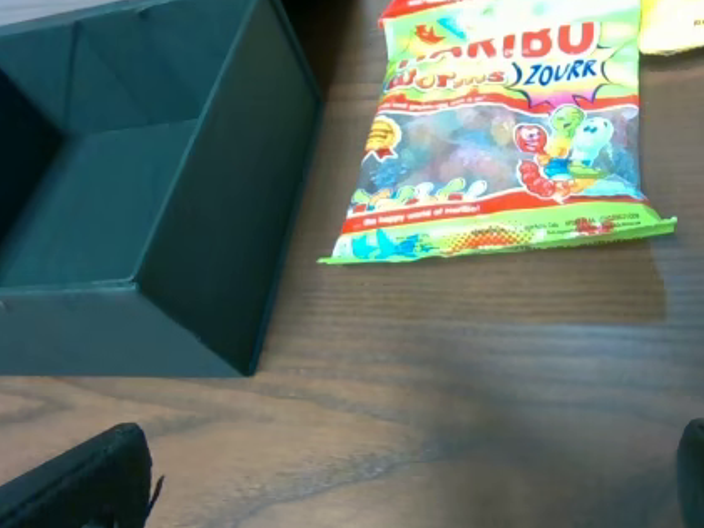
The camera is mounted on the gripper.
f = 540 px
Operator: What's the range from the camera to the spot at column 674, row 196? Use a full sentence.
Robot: The camera sees the spot at column 674, row 196 at a depth of 22.3cm.
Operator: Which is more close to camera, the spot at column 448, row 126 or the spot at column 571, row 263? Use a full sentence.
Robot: Of the spot at column 448, row 126 and the spot at column 571, row 263, the lower depth value goes to the spot at column 571, row 263.
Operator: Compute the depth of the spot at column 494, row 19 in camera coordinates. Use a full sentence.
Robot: The spot at column 494, row 19 has a depth from the camera of 29.1cm.
